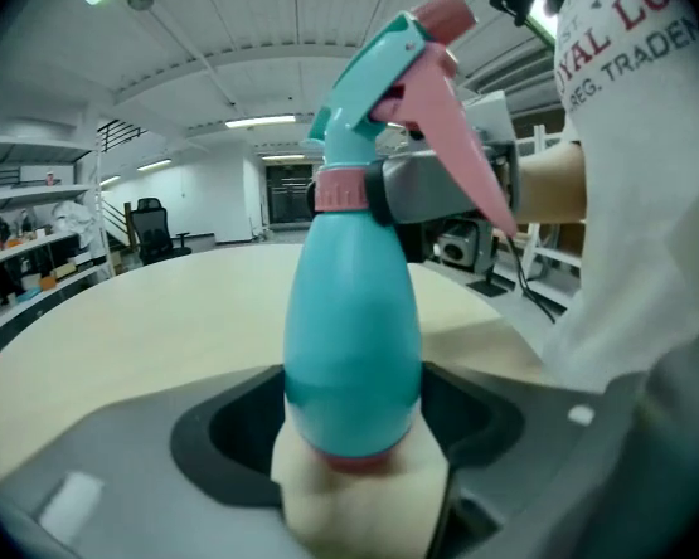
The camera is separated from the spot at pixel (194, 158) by 3.7 m.
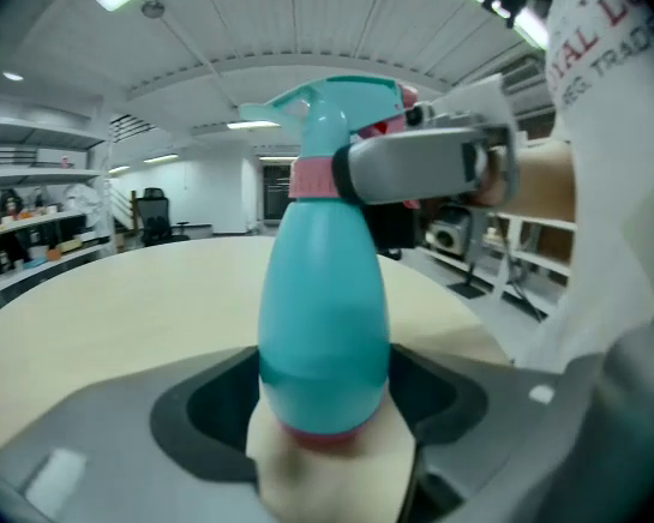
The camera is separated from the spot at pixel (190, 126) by 2.9 m.
